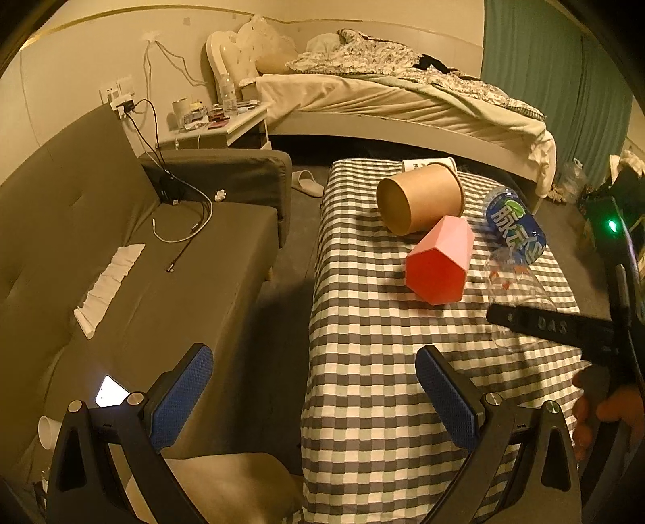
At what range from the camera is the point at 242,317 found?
537 mm

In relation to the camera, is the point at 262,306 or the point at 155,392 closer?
the point at 155,392

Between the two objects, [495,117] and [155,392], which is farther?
[495,117]

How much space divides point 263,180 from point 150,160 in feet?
1.409

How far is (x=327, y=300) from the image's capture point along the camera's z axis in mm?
242

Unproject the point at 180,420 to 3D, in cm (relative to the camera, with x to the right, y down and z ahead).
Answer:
(-5.0, 5.4, 7.2)

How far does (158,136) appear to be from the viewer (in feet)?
2.670

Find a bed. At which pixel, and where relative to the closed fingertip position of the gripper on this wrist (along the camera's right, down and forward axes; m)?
[403,101], offset (0.462, -0.926, 0.844)

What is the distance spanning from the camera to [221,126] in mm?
779

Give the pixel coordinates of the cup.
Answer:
(512, 278)

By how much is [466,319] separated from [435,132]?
1.249 meters

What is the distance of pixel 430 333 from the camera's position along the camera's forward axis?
0.215m

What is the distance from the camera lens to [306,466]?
15.3cm

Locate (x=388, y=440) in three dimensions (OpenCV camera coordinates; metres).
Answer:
(0.059, 0.129, 0.157)

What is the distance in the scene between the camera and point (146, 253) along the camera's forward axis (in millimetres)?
582

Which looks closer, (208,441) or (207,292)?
(208,441)

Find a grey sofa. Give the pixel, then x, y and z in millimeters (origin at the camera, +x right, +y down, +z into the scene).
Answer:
(141, 250), at (-493, -73, 588)

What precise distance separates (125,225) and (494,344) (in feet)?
3.015

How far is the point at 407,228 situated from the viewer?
0.263m

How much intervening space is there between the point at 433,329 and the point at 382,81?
1313mm
